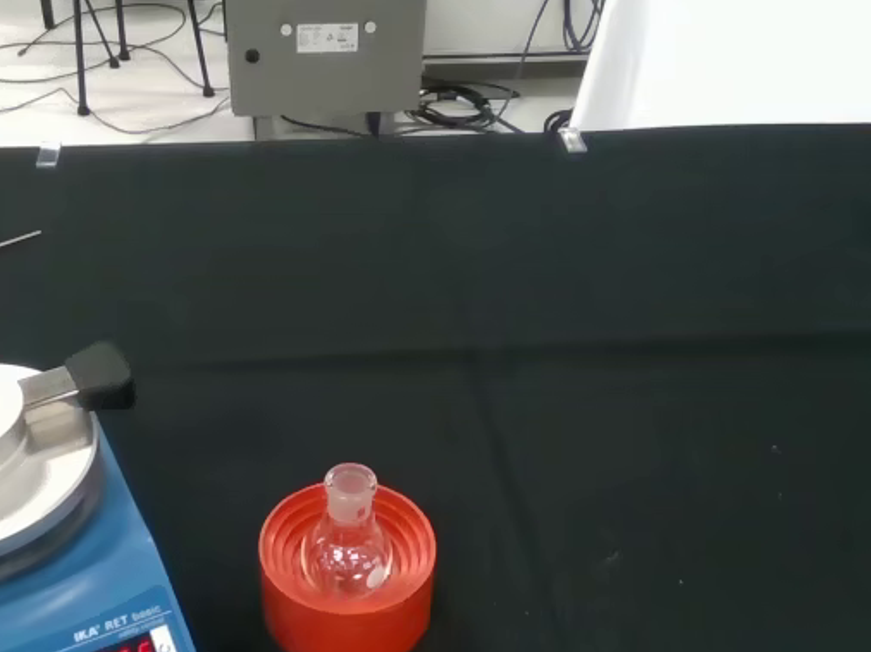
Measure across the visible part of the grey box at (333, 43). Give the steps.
True size ≈ 42.6 cm
Edge pixels: (229, 43), (422, 43)
Size in the image = 422 − 229 = 193 px
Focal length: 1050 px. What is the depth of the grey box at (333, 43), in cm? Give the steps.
Distance = focal length × true size / size in the image = 1050 × 42.6 / 193 = 231.8 cm
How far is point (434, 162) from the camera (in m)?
0.98
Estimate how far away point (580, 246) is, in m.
0.88
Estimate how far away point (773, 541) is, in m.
0.63
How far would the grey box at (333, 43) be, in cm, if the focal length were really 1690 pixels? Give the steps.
Distance = focal length × true size / size in the image = 1690 × 42.6 / 193 = 373.0 cm
